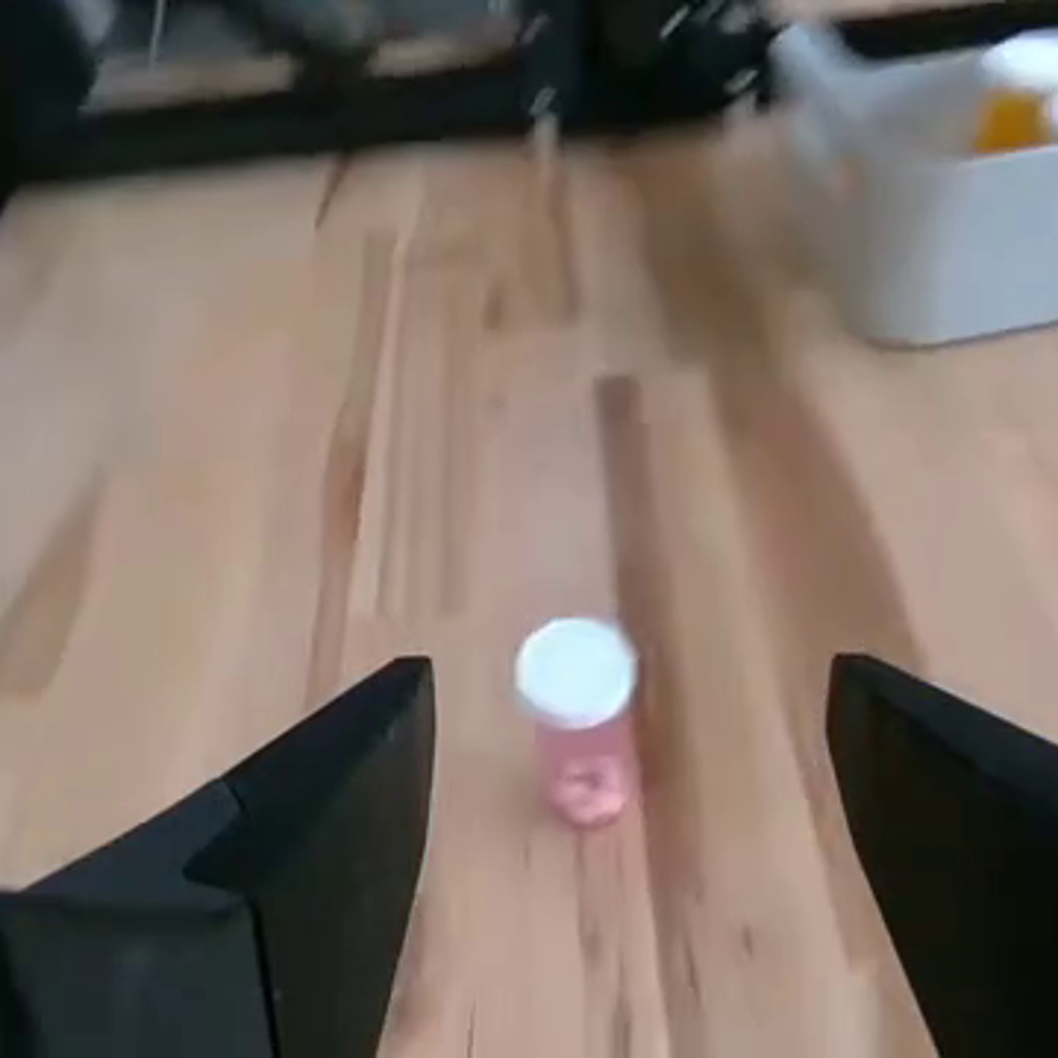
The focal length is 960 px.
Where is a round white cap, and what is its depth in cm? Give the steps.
Location: (577, 662)
Endpoints: (515, 673), (636, 673)
Size in the image = 636 - 515 = 121 px
Real size: about 2.7 cm
Depth = focal length * real size / size in the image = 960 * 2.7 / 121 = 21.4 cm
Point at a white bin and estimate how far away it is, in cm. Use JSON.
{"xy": [968, 248], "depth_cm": 33.4}
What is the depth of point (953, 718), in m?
0.09
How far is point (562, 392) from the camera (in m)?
0.37
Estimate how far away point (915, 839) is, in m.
0.09
